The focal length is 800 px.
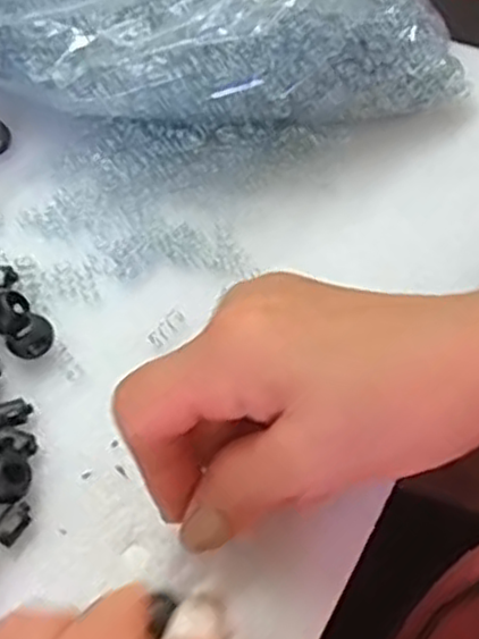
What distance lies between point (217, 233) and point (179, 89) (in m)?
0.06

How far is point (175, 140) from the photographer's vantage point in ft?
1.20

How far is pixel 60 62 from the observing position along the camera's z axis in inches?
14.11

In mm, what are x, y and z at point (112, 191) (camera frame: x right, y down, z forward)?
(-57, -58, 360)

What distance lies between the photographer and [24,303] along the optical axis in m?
0.33

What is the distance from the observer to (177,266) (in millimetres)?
342

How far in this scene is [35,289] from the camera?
34.0 cm

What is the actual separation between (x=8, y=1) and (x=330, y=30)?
145 millimetres

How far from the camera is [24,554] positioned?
0.956ft

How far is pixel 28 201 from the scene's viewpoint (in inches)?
14.30

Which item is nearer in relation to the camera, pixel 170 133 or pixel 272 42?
pixel 272 42

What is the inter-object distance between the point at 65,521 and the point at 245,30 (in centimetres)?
20.4

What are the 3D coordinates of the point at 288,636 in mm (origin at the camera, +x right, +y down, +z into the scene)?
(17, 105, 278)

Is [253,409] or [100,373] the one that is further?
[100,373]

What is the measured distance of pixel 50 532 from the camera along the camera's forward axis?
295 millimetres

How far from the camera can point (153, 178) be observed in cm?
36.2

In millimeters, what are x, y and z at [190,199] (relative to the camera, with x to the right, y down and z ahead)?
(-22, -54, 359)

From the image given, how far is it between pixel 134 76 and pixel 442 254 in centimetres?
15.4

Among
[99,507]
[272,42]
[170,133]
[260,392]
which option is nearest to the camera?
[260,392]

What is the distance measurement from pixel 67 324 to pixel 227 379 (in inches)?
4.58

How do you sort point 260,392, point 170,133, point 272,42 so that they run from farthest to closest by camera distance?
point 170,133 > point 272,42 > point 260,392

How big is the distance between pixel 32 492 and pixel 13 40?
0.20 meters

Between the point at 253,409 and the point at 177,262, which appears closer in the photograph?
the point at 253,409
